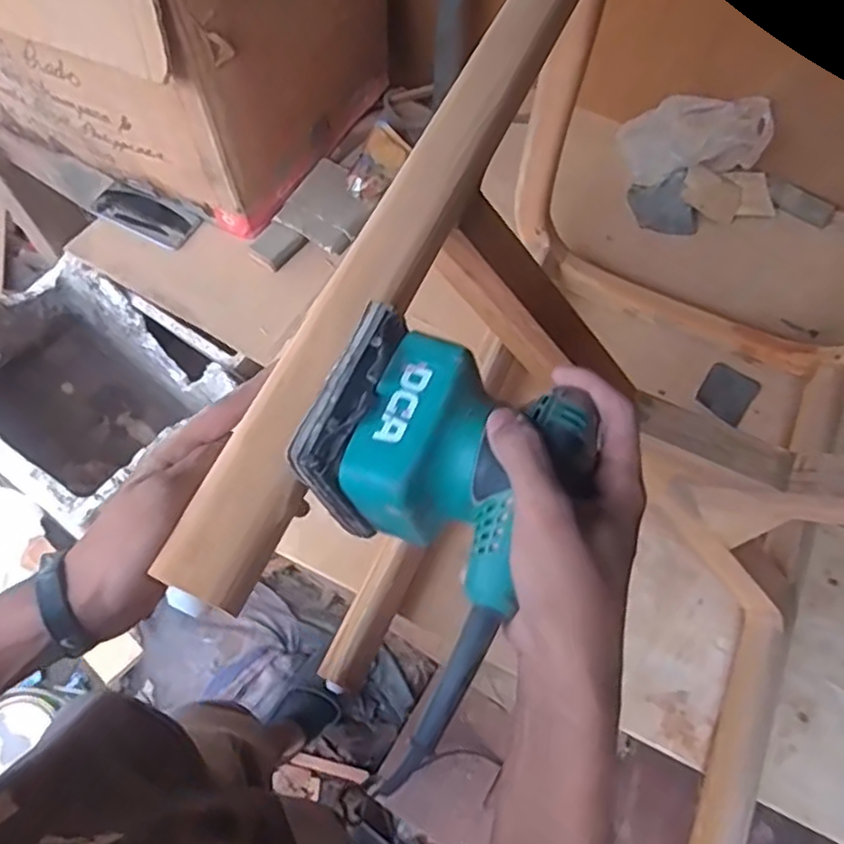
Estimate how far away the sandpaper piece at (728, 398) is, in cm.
99.7
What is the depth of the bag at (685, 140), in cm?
109.3
